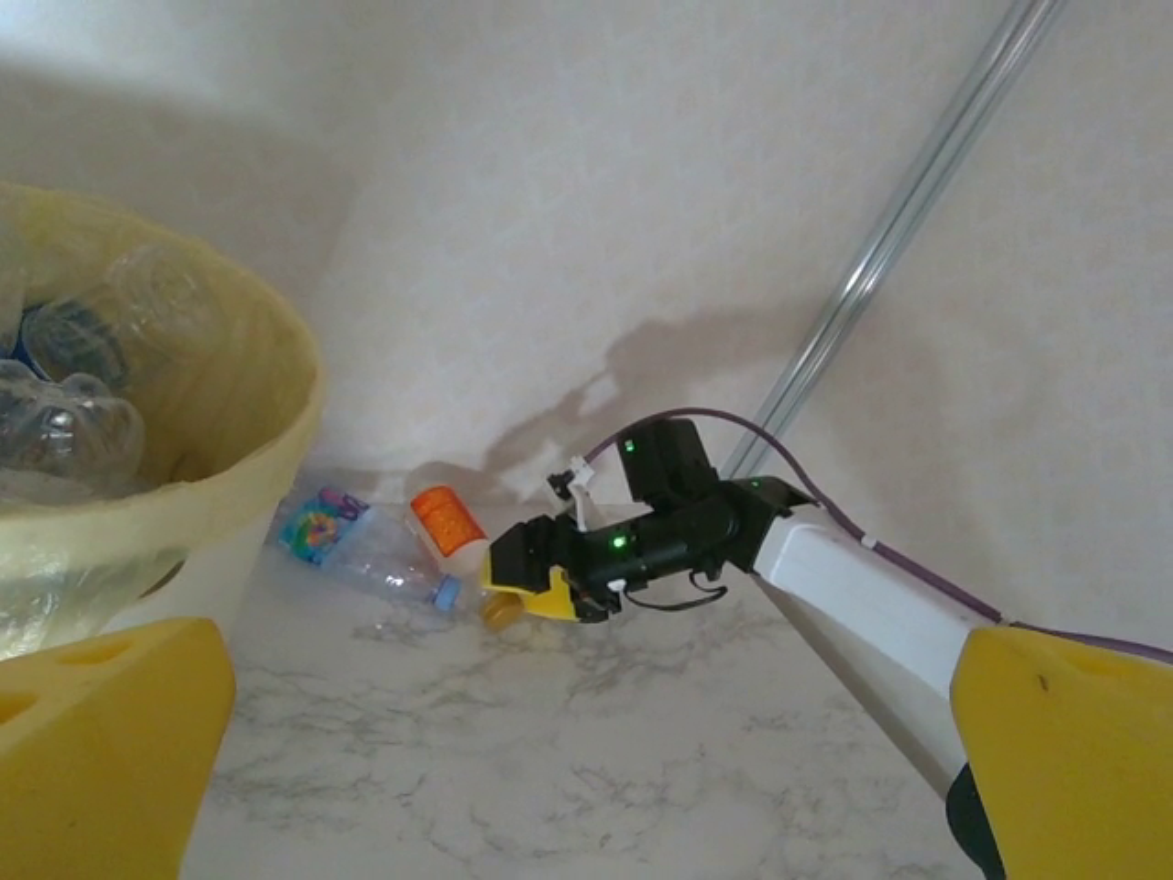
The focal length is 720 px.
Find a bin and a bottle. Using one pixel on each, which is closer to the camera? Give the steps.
Bin: pixel (230, 420), depth ≈ 39.9 cm
Bottle: pixel (363, 545), depth ≈ 64.3 cm
Depths: 39.9 < 64.3
Closer: bin
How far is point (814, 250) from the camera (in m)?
0.838
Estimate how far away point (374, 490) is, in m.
0.746
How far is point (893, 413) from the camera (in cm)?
87.8
